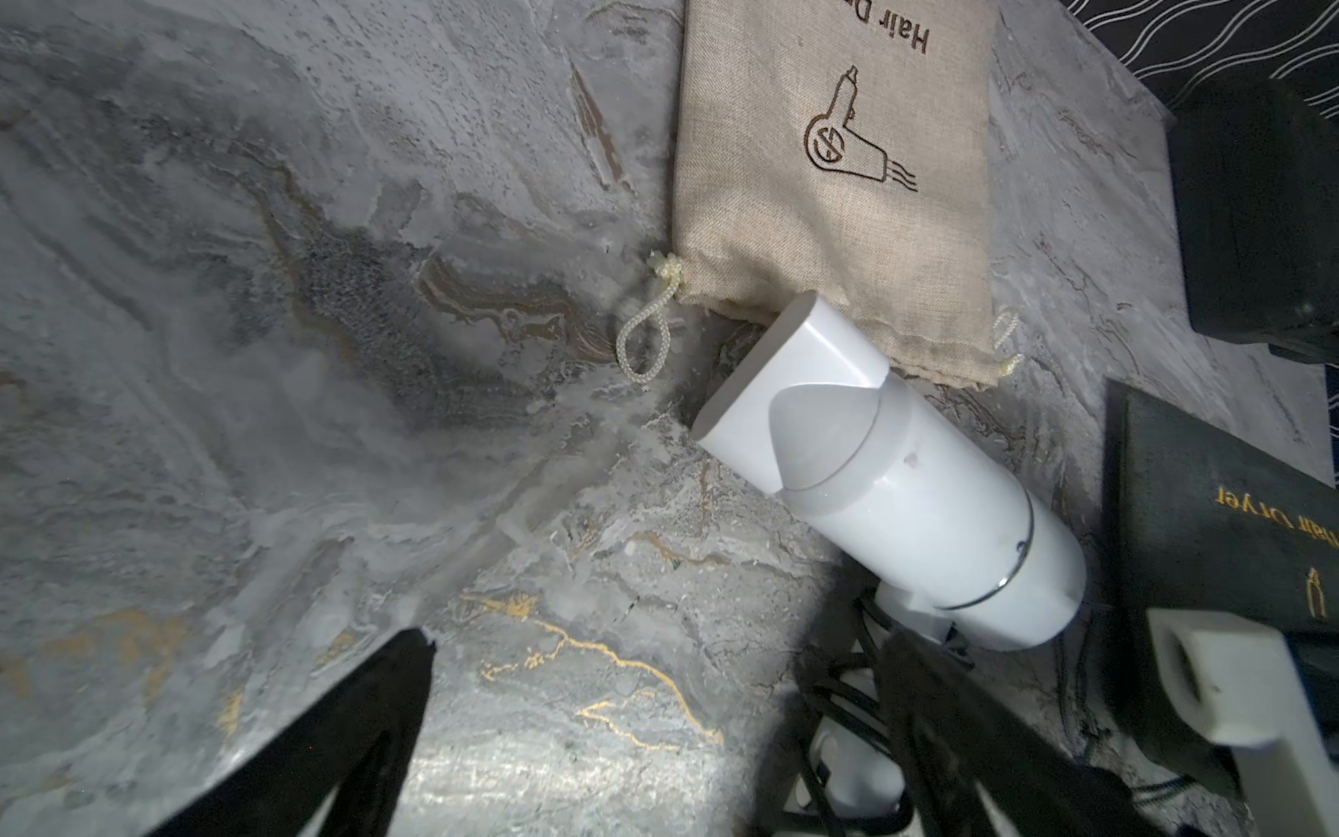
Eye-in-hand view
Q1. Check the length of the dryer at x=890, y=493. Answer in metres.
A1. 0.158

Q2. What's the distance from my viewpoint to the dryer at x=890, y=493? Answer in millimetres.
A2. 162

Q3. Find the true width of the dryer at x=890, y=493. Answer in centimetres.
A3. 6.0

